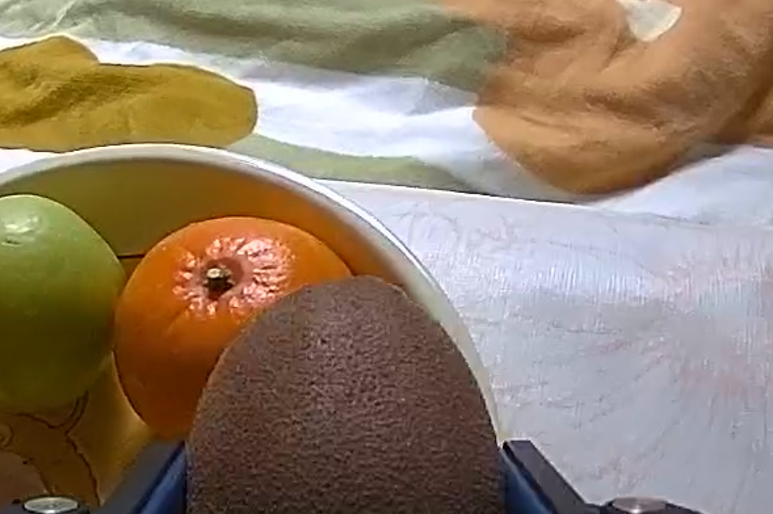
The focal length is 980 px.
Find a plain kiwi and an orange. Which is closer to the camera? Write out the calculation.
Plain kiwi: pixel (347, 485), depth ≈ 11.4 cm
Orange: pixel (208, 278), depth ≈ 21.2 cm
Compare the depths: 11.4 < 21.2
Closer to the camera: plain kiwi
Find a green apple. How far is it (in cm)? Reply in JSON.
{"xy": [19, 290], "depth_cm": 22.2}
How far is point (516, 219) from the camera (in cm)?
28.5
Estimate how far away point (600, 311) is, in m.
0.25
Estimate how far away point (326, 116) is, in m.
0.55
